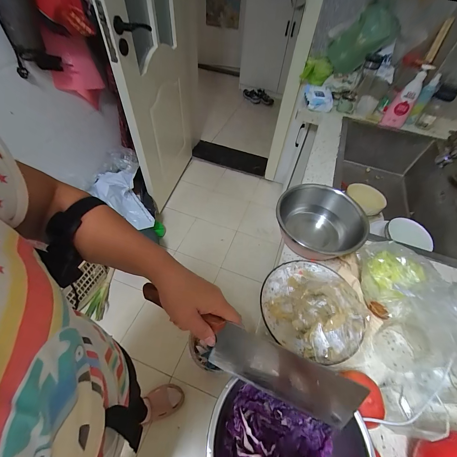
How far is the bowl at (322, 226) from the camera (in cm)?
59.6
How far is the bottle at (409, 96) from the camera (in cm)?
95.4
